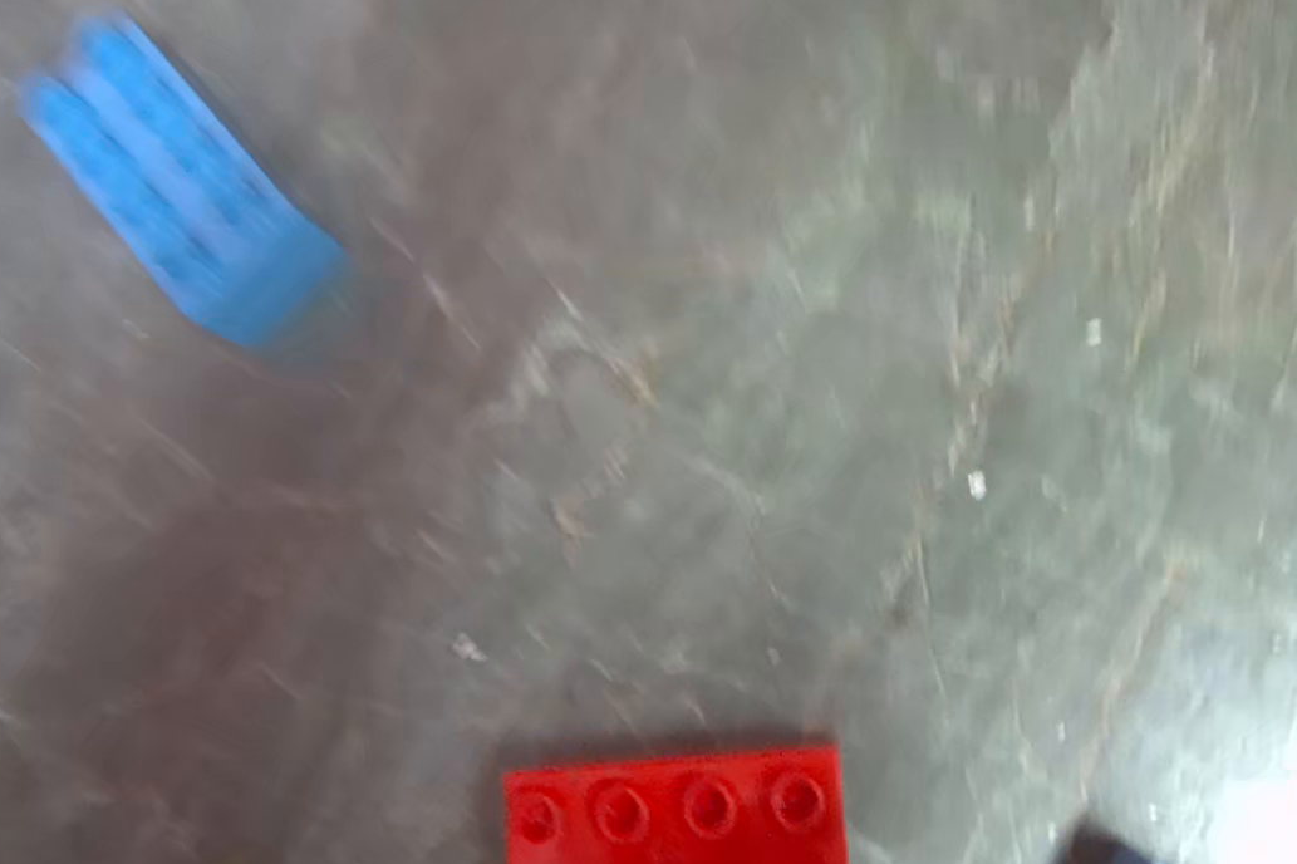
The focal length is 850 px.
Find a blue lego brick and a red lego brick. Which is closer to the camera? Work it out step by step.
Blue lego brick: at (225, 243), depth ~ 17.8 cm
Red lego brick: at (668, 854), depth ~ 15.5 cm
Comparison: 15.5 < 17.8
Answer: red lego brick
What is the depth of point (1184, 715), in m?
0.166
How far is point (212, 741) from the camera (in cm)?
18.8
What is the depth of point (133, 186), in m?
0.182
